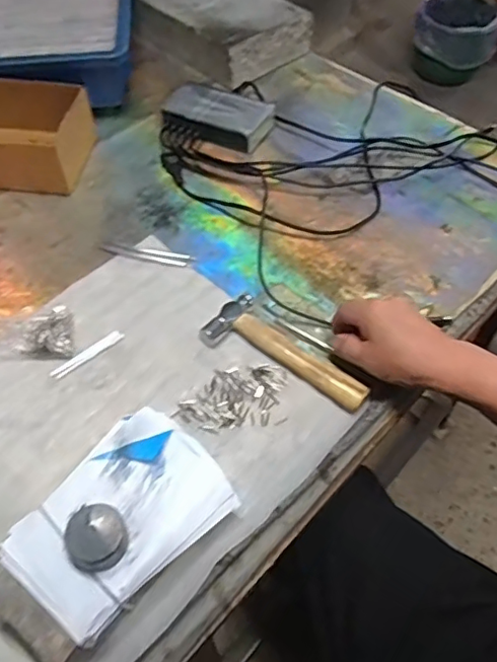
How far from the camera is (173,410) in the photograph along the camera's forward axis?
0.498 meters

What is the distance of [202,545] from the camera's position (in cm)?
42.7

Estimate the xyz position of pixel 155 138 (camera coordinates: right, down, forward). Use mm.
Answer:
(-114, -237, 707)

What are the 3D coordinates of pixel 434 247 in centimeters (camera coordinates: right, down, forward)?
(19.3, -8.6, 60.1)

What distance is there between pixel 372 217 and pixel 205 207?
183mm

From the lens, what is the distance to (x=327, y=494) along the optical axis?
0.468 metres

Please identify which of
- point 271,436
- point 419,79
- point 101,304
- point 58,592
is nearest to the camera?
point 58,592

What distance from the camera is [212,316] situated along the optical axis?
55.2 centimetres

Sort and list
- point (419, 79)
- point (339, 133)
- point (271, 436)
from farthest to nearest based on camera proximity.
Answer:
1. point (419, 79)
2. point (339, 133)
3. point (271, 436)

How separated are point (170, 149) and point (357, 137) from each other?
22.6 centimetres

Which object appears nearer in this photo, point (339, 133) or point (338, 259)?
point (338, 259)

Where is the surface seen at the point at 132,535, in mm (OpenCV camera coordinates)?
(-79, 139, 397)

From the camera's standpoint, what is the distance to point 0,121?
697 millimetres

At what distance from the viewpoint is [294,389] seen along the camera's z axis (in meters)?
0.510

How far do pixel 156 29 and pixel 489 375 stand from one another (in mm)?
666

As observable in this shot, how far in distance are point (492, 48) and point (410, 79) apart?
0.744 ft

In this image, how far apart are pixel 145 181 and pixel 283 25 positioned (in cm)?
30.8

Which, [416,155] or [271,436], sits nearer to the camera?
[271,436]

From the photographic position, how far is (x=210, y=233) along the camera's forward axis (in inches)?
24.25

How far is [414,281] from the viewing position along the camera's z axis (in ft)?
1.891

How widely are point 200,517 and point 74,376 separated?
184 mm

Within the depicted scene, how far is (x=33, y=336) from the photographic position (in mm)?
525
